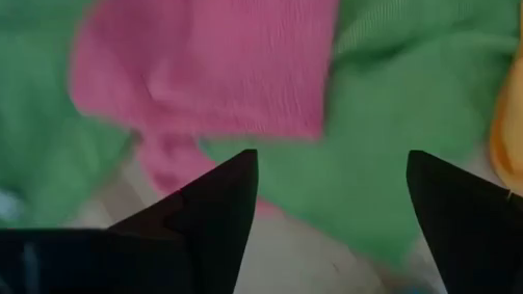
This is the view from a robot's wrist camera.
<question>The pink towel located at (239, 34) is the target. How far do I shift sideways and vertically to align?</question>
<answer>left: 5.4 cm, up: 2.8 cm</answer>
<question>how far is the pink towel in front of gripper along the direction its pointing</question>
<answer>12.0 cm</answer>
